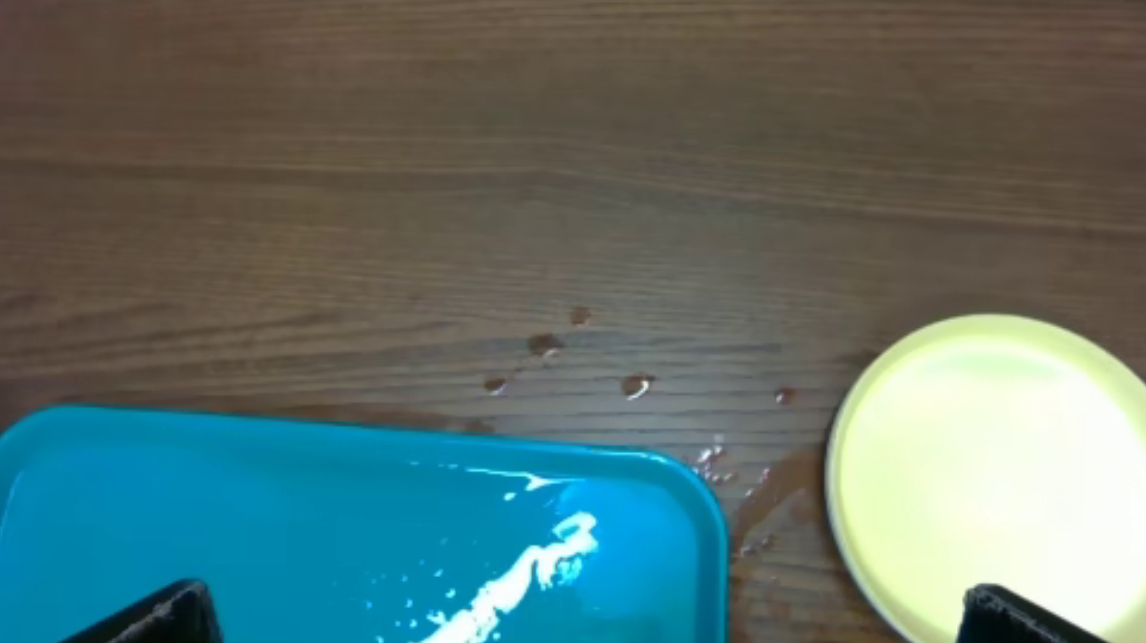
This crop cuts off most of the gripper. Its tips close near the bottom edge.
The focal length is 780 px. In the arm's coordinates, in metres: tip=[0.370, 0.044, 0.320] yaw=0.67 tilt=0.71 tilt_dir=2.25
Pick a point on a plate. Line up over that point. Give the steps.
Plate: pixel (1013, 484)
Where the gripper would land: (595, 581)
Gap right in the image ≈ 0.224 m
Gap up in the image ≈ 0.049 m
Image right, in the arm's axes = (cos(yaw), sin(yaw)) = (cos(0.67), sin(0.67)) = (0.784, 0.621)
Image up, in the arm's axes = (-sin(yaw), cos(yaw)) = (-0.621, 0.784)
Move = gap right · image right + gap up · image up = 0.224 · (0.784, 0.621) + 0.049 · (-0.621, 0.784) = (0.145, 0.178) m
New position = tip + move = (0.370, 0.044) + (0.145, 0.178) = (0.515, 0.222) m
Length of the move = √(0.145² + 0.178²) = 0.230 m
Lined up already (within 0.02 m)? 0.230 ≥ 0.02, so no
